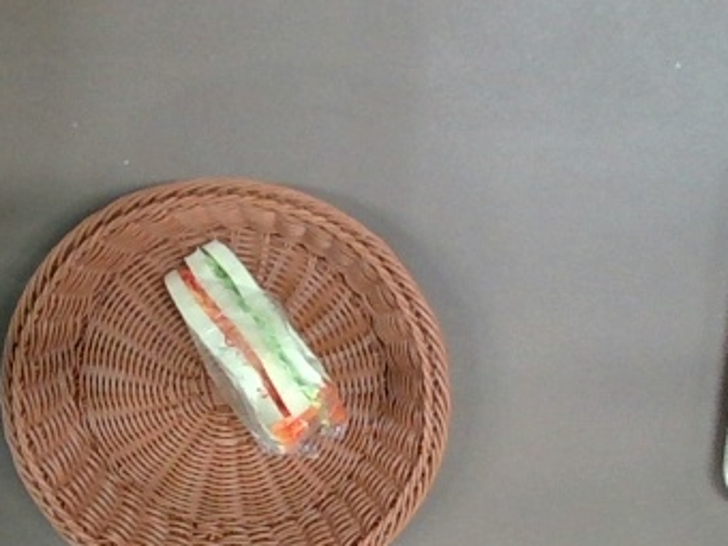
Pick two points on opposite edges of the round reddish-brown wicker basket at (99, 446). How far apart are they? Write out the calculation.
Actual size: about 29.8 cm
Opposite edges: (1, 392), (450, 392)
Apparent size = 450 - 1 = 449 px
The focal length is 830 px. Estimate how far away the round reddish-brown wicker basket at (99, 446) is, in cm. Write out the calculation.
Distance from the camera = focal length * actual size / apparent size = 830 * 29.8 / 449 = 55.1 cm
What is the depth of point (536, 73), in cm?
55.1
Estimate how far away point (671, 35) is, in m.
0.543
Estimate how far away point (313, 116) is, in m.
0.562
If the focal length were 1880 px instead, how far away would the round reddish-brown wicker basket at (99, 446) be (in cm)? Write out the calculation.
Distance from the camera = focal length * actual size / apparent size = 1880 * 29.8 / 449 = 124.8 cm
